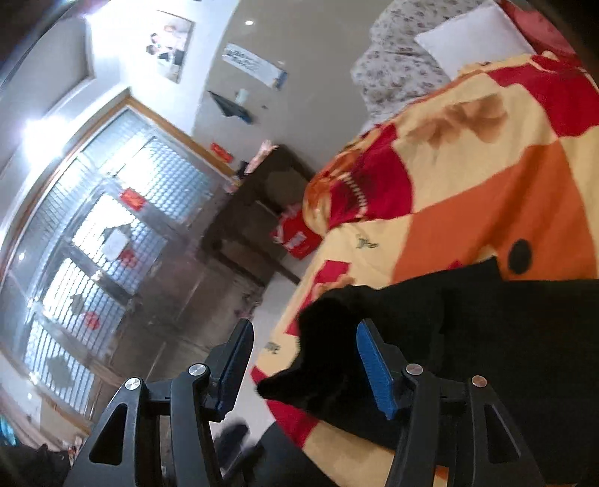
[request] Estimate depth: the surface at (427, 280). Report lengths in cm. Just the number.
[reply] 18.7
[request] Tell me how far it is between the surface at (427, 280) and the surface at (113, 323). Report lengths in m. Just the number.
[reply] 2.408
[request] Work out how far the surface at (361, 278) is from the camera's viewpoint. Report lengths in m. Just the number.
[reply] 0.302
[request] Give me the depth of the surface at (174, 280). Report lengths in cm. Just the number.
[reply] 196.6
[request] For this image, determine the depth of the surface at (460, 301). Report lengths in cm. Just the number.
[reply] 15.0
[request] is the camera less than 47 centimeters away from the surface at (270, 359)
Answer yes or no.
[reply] yes
